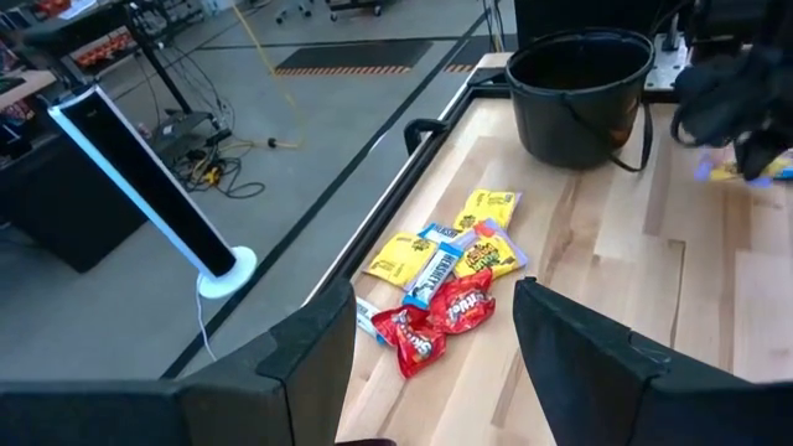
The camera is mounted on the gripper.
Counting pixel columns from the left edge, does the black bucket located at (576,74) come after the middle column? Answer: yes
Suppose a robot drags the black bucket located at (576,74) a little to the left. Relative to the image, is that away from the centre or toward the centre? Answer: toward the centre
